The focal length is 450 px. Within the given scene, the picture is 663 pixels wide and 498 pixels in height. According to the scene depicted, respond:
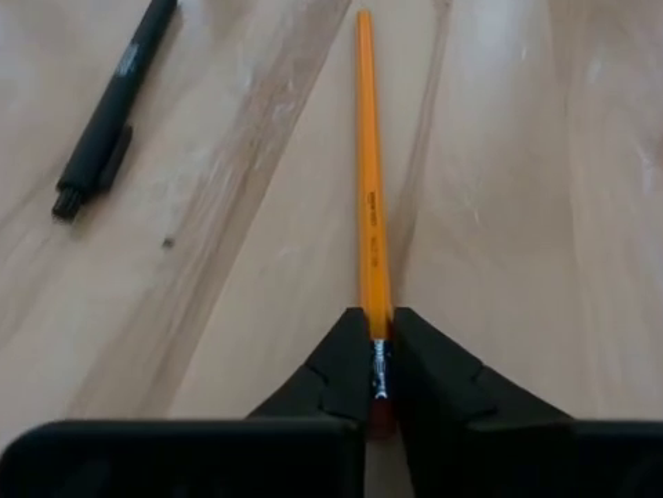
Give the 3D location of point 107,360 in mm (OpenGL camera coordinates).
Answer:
(-54, -27, -107)

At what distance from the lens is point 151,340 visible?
110mm

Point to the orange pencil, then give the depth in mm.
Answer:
(372, 180), 135 mm

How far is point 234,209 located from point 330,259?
3.4cm

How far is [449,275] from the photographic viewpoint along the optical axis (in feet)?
0.393

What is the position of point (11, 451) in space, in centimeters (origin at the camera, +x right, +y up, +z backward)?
(-2.6, -1.6, -3.5)

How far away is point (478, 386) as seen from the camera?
0.218 feet

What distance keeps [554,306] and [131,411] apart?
10.6 cm

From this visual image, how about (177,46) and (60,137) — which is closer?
(60,137)

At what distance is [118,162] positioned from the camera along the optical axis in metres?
0.143

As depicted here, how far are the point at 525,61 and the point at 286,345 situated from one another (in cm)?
14.9

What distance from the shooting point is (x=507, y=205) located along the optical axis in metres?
0.134

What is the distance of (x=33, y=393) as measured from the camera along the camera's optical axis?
102mm

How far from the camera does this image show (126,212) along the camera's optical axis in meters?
0.133

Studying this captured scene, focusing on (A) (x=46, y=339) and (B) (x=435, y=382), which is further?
(A) (x=46, y=339)

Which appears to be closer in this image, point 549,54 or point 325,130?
point 325,130

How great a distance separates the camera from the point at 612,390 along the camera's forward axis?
0.333 feet

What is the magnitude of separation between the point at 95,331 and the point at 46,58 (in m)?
0.133

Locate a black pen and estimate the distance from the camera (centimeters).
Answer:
(116, 112), 15.0 centimeters
